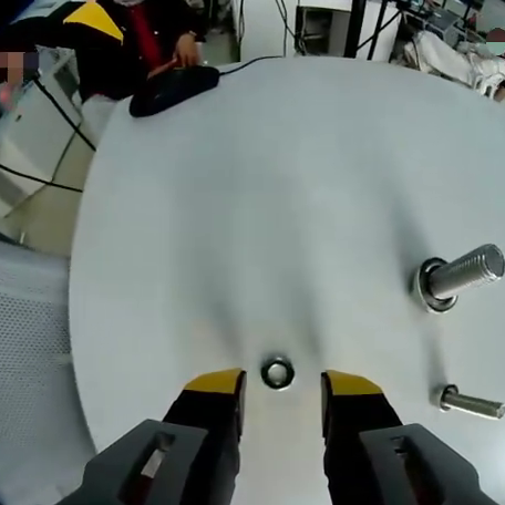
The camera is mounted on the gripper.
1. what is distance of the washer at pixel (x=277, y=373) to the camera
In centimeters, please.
12.6
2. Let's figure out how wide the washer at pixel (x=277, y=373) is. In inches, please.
0.8
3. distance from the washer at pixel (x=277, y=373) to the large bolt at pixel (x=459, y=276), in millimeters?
113
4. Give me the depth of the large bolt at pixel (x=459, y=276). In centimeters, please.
9.2
